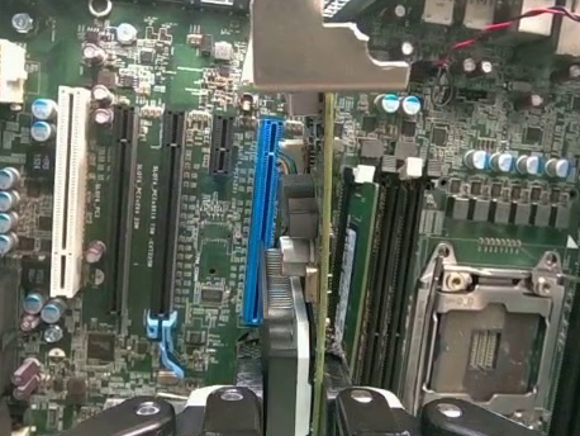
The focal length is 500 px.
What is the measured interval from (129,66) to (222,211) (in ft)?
0.24

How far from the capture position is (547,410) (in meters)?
0.26

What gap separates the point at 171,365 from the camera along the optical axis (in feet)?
0.70

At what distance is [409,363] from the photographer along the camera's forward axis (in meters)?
0.24

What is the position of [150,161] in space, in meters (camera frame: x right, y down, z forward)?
(-0.060, -0.024, 0.212)

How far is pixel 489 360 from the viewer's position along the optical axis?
0.25 metres

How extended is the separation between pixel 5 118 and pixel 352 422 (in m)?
0.18

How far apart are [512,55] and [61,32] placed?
19.7 centimetres

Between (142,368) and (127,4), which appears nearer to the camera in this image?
(127,4)

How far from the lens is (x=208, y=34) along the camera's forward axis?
206mm

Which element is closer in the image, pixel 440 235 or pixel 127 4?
pixel 127 4

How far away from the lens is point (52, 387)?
0.725ft

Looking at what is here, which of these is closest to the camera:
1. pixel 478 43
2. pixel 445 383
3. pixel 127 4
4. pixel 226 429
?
pixel 226 429

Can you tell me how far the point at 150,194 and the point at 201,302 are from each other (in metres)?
0.05

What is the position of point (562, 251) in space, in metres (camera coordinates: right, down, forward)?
(0.133, 0.016, 0.250)

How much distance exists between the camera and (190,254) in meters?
0.22

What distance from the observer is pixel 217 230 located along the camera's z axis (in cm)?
22.2

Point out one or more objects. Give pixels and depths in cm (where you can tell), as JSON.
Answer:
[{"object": "green motherboard", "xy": [199, 261], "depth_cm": 22.3}, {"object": "gpu", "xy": [300, 311]}, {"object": "processor socket", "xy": [493, 330], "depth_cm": 24.9}]
